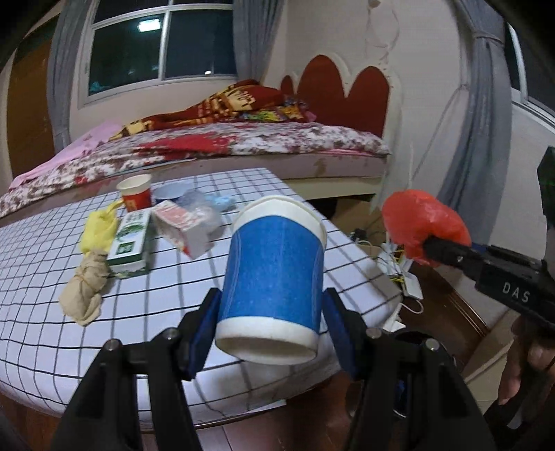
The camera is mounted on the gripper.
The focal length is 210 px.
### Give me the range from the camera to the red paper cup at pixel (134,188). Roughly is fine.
I'd estimate 12 inches.

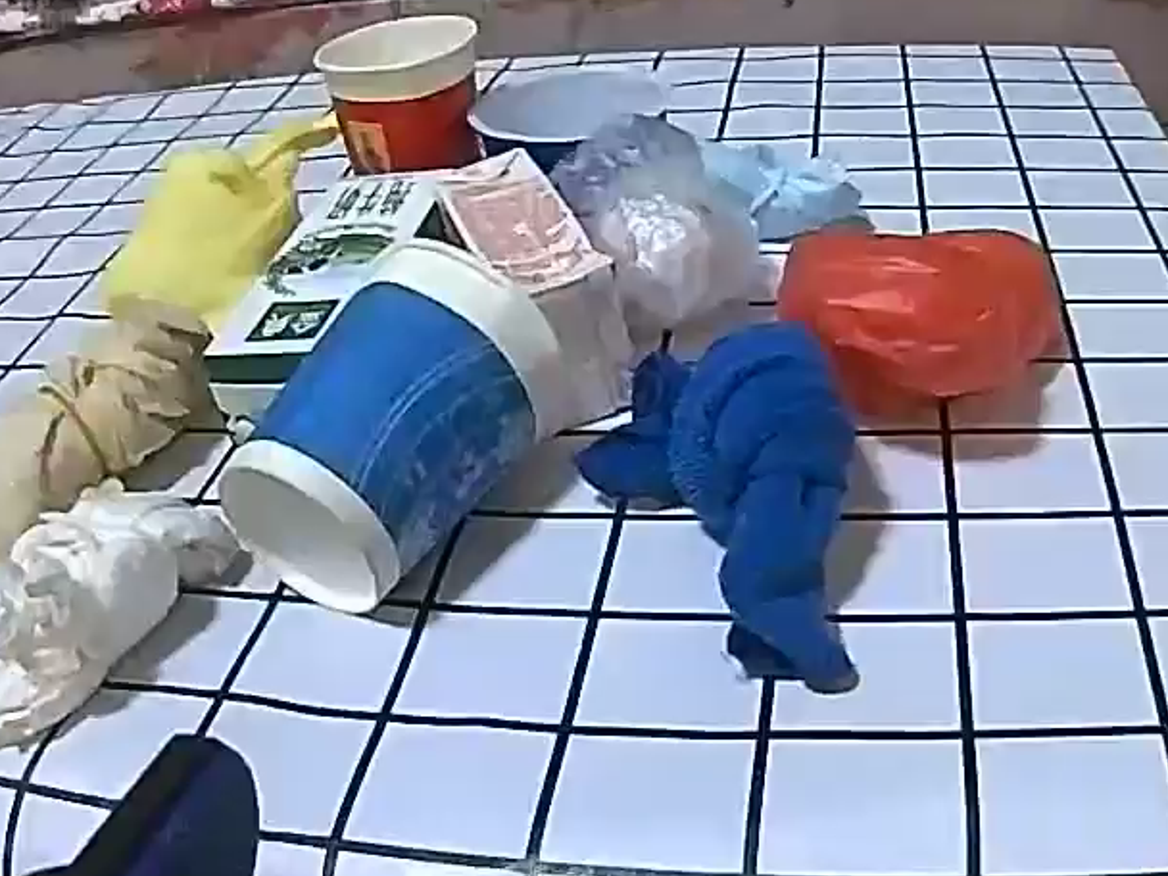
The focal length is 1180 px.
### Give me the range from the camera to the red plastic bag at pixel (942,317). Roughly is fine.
I'd estimate 12 inches.

